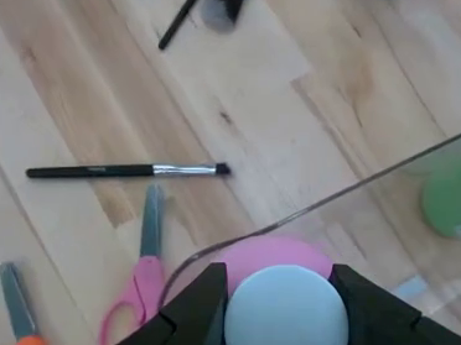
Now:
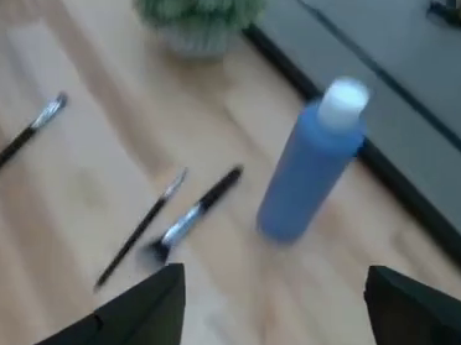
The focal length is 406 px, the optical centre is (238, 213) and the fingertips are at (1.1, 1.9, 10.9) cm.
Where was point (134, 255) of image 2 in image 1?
[201, 9]
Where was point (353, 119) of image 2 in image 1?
out of view
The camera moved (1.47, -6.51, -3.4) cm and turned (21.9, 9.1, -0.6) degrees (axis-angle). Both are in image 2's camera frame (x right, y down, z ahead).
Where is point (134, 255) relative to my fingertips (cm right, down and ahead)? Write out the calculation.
In image 1: (201, 9)
Lens distortion: small
Without the rotation = (201, 9) rotated by (-21.9, -9.1, 0.6) degrees = (142, 176)
Disparity in y = 176 − 255 = -79 px
Pixels from centre = 176 − 213 = -37 px
Depth = (focal length × move down − pixels from centre × move ahead) / disparity = (406 × (-6.51) − (-37) × (-3.4)) / (-79) = (-2643.06 − 125.8) / (-79) = -2768.86 / (-79) = 35.0 cm
Right of the camera = (x − centre x) × depth / focal length = (134 − 238) × 35.0 / 406 = -9.0 cm
Down from the camera = (y − centre y) × depth / focal length = (255 − 213) × 35.0 / 406 = 3.6 cm
From the fingertips = (right, down, depth) − fingertips = (-9.0, 3.6, 35.0) − (1.1, 1.9, 10.9) = (-10.1, 1.7, 24.1) cm
Would closing now pinch that exact spot? no
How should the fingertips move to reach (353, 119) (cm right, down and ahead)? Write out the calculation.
In image 1: out of view, so can't triangulate
Depth by eye ≈ 26.8 cm
Right of the camera = (x − centre x) × depth / focal length = (353 − 238) × 26.8 / 406 = 7.6 cm
Down from the camera = (y − centre y) × depth / focal length = (119 − 213) × 26.8 / 406 = -6.2 cm
From the fingertips = (right, down, depth) − fingertips = (7.6, -6.2, 26.8) − (1.1, 1.9, 10.9) = (6.5, -8.1, 15.9) cm
Would closing now pinch that exact spot? no
